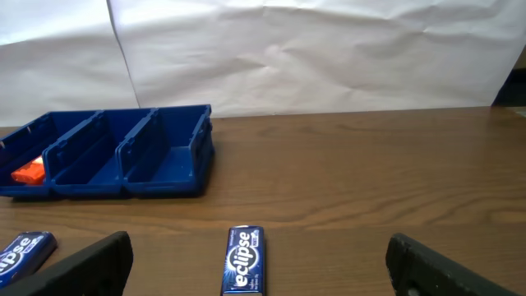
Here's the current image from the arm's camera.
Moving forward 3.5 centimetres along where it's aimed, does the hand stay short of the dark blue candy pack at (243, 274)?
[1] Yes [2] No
[1] Yes
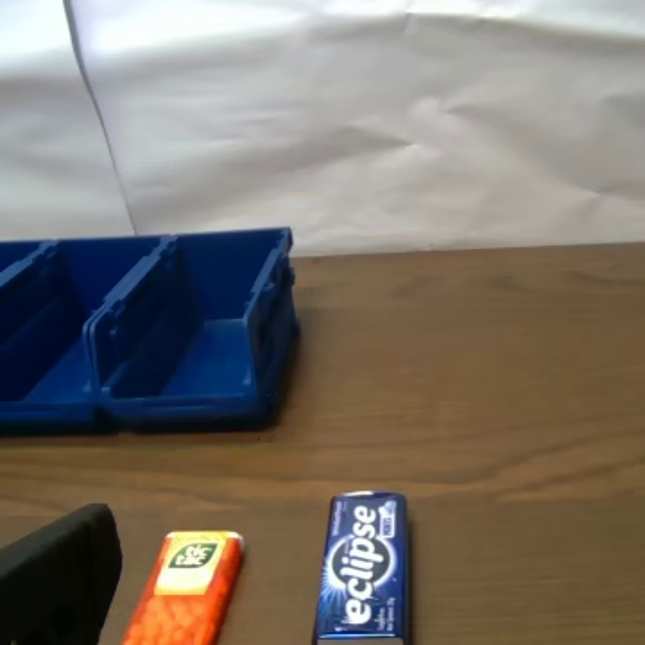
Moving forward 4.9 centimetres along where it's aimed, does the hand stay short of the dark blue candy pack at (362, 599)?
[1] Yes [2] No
[1] Yes
